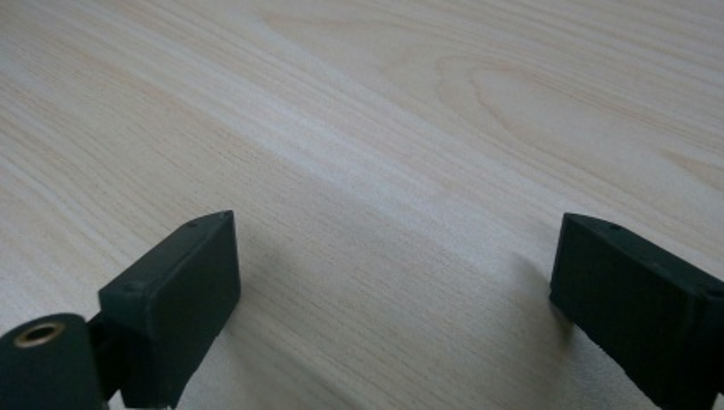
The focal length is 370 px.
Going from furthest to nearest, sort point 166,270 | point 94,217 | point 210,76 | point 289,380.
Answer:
point 210,76 > point 94,217 > point 289,380 > point 166,270

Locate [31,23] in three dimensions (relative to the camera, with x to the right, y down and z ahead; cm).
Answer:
(-13.3, -7.4, 14.9)

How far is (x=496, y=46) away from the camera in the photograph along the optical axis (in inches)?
5.61

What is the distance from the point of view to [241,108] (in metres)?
0.13

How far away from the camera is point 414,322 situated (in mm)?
94

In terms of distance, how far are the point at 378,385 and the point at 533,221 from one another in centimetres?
6.3

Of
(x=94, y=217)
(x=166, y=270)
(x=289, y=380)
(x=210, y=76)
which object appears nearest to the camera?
(x=166, y=270)

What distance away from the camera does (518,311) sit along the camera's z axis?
0.10m

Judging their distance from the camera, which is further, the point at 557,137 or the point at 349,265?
the point at 557,137

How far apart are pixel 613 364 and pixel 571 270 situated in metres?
0.03

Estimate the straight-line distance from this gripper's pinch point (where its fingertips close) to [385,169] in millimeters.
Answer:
20

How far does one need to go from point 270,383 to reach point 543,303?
0.07 m

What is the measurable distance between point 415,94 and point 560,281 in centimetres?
7.7

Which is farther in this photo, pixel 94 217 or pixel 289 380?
pixel 94 217

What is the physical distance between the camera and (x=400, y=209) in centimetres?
10.9

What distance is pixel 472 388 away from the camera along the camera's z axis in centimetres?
8.7

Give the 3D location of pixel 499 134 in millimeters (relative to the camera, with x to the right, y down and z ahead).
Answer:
(46, -24, 123)

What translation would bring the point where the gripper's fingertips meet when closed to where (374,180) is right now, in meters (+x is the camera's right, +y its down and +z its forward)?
(-0.005, -0.016, 0.002)

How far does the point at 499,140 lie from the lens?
0.399ft

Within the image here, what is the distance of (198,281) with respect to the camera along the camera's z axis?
0.07m

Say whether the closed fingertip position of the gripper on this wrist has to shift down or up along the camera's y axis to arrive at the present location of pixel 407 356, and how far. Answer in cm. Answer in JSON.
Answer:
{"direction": "down", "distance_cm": 2.9}

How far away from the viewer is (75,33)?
0.480 feet

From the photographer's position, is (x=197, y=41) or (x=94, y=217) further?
(x=197, y=41)

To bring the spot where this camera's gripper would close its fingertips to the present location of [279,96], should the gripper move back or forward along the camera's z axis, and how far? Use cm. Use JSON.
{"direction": "forward", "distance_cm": 1.8}

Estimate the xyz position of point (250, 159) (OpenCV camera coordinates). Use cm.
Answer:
(-3.5, -1.5, 11.8)

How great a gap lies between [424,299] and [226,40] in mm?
123

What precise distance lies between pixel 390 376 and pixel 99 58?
152mm
